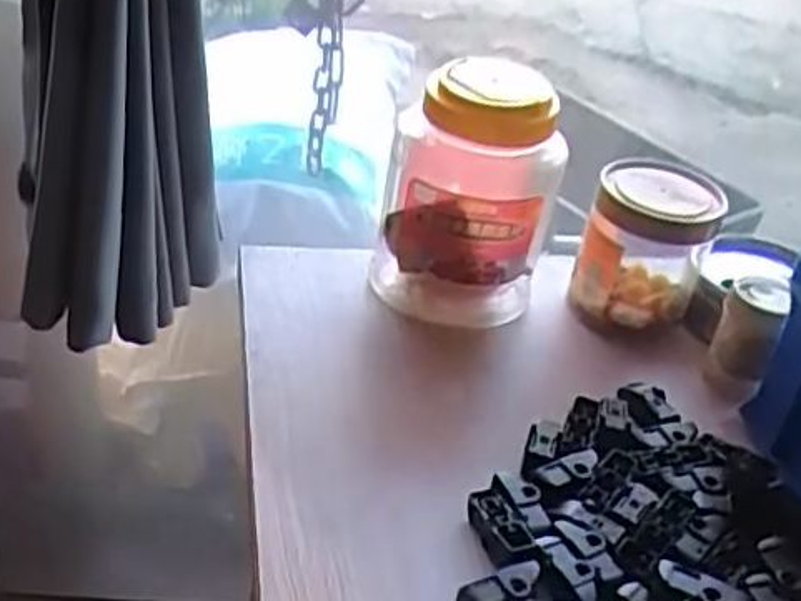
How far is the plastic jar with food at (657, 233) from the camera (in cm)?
67.5
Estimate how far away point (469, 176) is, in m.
0.61
